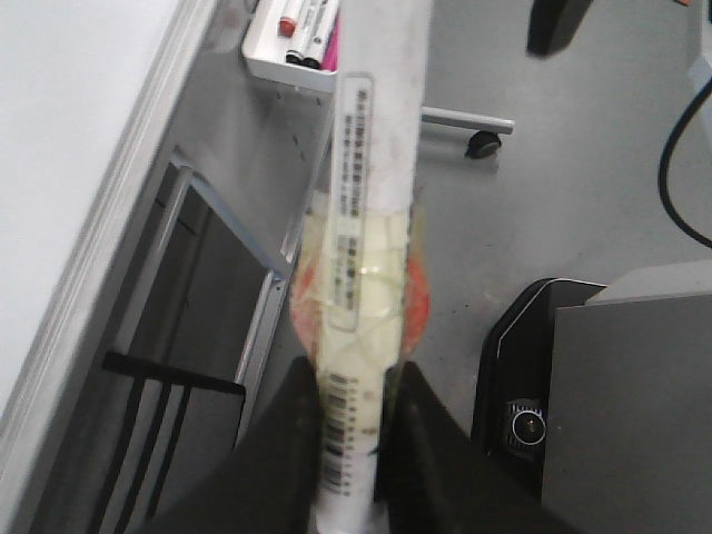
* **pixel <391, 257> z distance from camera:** 91 mm.
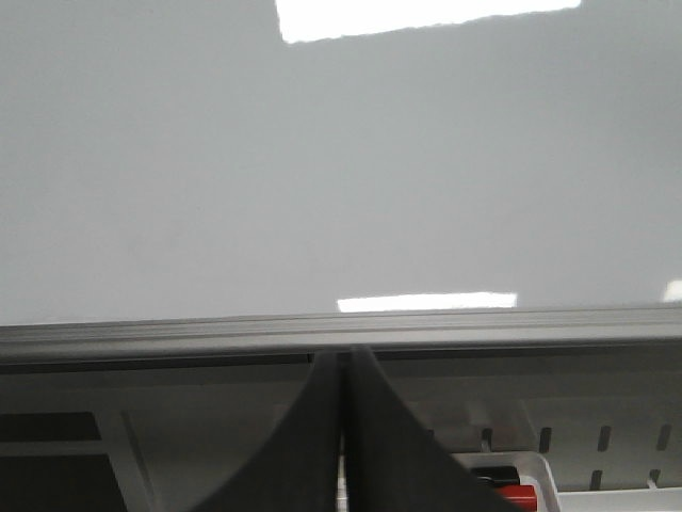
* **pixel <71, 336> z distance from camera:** 296 mm.
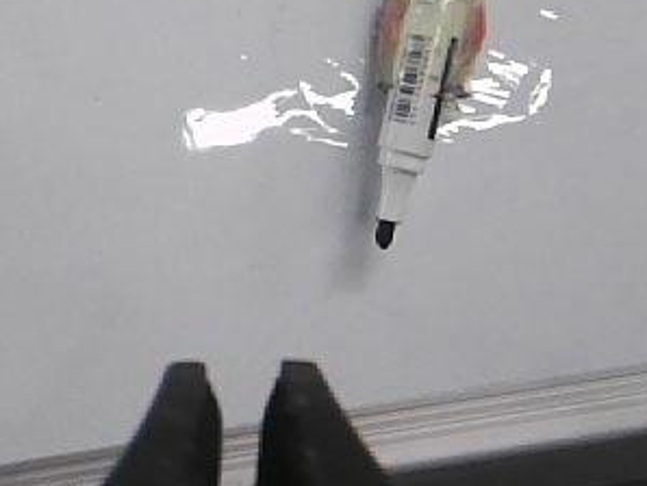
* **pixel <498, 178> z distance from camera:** 307 mm.
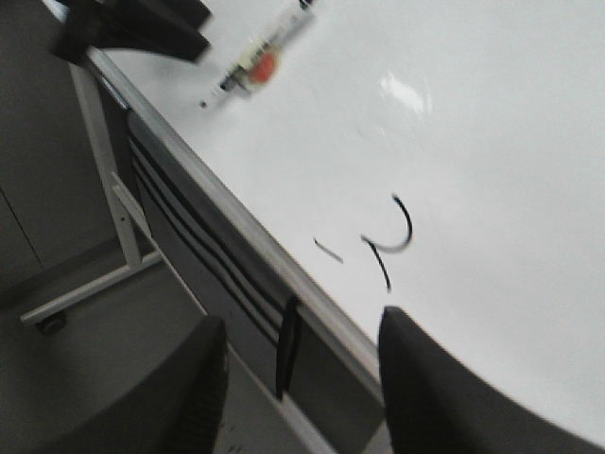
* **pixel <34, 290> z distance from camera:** 1191 mm.
